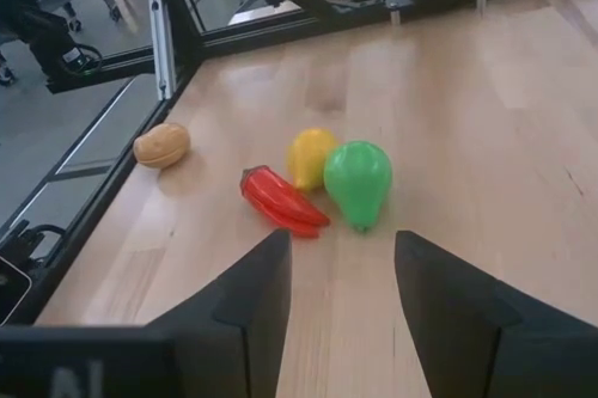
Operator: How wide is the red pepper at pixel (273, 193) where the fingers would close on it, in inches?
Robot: 1.0 inches
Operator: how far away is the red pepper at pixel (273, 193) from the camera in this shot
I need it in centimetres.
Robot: 29.6 centimetres
